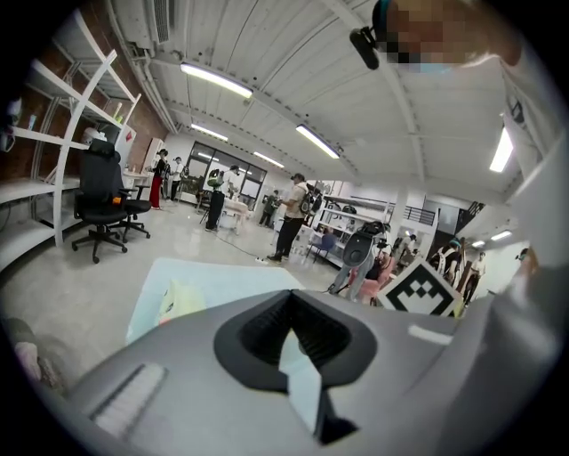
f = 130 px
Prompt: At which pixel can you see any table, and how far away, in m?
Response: (221, 283), 0.44 m

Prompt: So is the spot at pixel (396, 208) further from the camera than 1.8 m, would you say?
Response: yes

